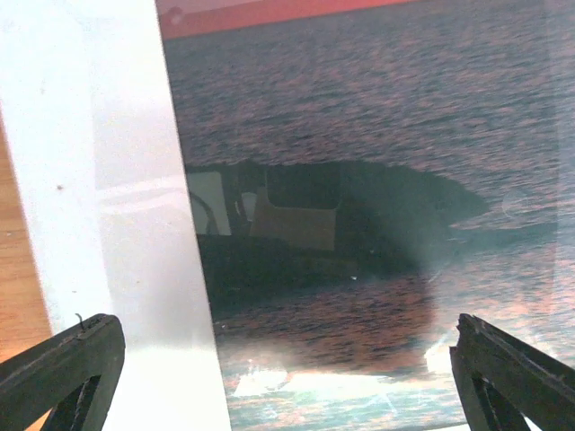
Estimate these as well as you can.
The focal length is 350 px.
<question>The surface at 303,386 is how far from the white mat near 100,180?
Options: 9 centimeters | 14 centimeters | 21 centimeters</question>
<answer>9 centimeters</answer>
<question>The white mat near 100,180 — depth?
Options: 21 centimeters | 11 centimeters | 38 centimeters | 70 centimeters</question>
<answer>11 centimeters</answer>
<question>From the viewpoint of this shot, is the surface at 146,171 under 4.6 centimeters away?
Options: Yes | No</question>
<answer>No</answer>
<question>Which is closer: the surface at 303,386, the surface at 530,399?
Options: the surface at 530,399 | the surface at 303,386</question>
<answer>the surface at 530,399</answer>
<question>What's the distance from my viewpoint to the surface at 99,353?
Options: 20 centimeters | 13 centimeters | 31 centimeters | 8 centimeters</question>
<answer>8 centimeters</answer>
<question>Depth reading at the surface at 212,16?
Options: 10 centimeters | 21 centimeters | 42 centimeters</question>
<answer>10 centimeters</answer>
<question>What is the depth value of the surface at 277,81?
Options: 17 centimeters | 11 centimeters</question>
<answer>11 centimeters</answer>
